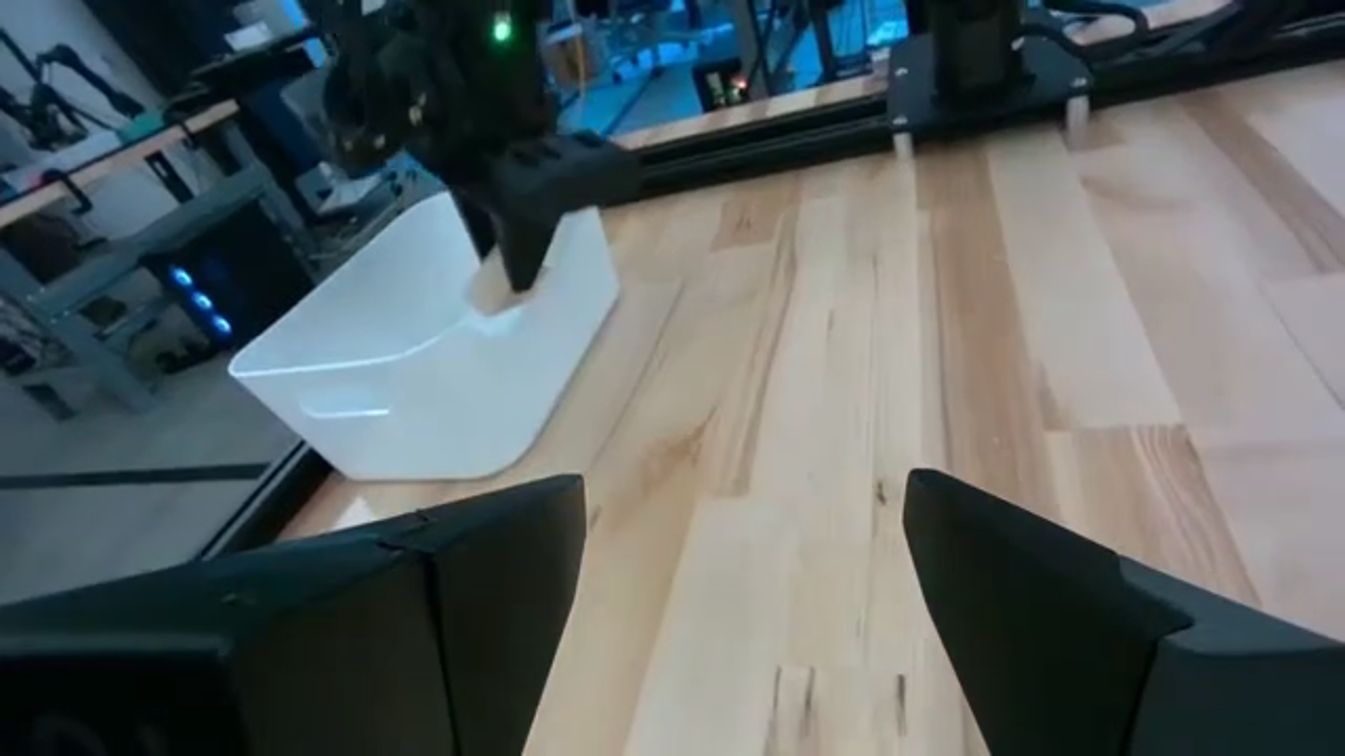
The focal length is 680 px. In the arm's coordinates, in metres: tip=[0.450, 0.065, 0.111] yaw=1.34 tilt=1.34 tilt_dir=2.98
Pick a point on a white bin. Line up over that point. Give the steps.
White bin: at (412, 381)
Where the gripper would land: below the image
Offset right in the image ~ -0.145 m
Offset up in the image ~ 0.163 m
Image right, in the arm's axes = (cos(yaw), sin(yaw)) = (cos(1.34), sin(1.34)) = (0.229, 0.973)
Image up, in the arm's axes = (-sin(yaw), cos(yaw)) = (-0.973, 0.229)
Move = offset right * image right + offset up * image up = -0.145 * (0.229, 0.973) + 0.163 * (-0.973, 0.229) = (-0.192, -0.104) m
New position = tip + move = (0.450, 0.065) + (-0.192, -0.104) = (0.258, -0.039) m
Length of the move = sqrt((-0.192)**2 + (-0.104)**2) = 0.218 m
Already lined up (within 0.02 m)? 0.218 >= 0.02, so no
